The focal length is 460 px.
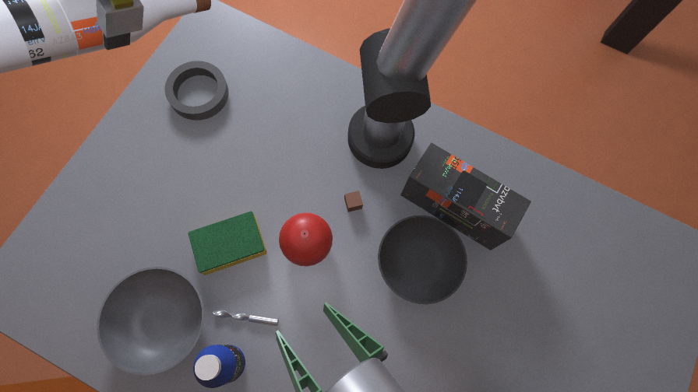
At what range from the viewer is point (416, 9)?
18.57 inches

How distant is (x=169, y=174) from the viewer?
0.777m

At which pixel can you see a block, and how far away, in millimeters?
[353,201], 749 millimeters

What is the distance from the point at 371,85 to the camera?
589mm

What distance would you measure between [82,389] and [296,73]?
0.927 m

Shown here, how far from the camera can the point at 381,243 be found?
28.00 inches

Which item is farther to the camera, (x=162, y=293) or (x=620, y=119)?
(x=620, y=119)

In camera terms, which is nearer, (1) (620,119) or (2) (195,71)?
(2) (195,71)

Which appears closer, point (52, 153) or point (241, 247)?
point (241, 247)

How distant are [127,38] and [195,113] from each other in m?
0.331

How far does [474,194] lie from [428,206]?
88mm

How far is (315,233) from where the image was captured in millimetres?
680

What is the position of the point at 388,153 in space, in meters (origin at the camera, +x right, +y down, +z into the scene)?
(0.065, -0.070, 0.765)

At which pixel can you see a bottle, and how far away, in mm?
(218, 365), 579 mm

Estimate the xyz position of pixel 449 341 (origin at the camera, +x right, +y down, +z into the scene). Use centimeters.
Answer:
(15.5, 22.3, 71.2)

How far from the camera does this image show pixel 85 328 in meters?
0.698

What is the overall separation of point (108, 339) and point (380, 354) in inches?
15.97

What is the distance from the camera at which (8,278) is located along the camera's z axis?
0.716 meters

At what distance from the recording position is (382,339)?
0.709m
